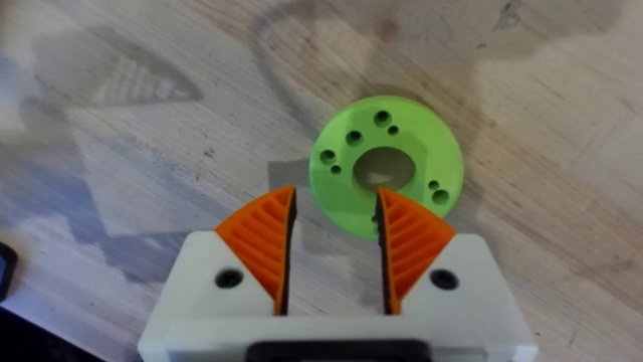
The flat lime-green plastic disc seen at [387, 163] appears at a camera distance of 9 inches.
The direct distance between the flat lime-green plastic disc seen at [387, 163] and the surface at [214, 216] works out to 5 inches.
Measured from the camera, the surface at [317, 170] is 9 inches away.
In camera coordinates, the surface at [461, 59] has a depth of 8 inches.
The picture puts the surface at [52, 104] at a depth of 9 inches.
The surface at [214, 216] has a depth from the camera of 10 inches.
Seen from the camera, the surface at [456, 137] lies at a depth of 9 inches.
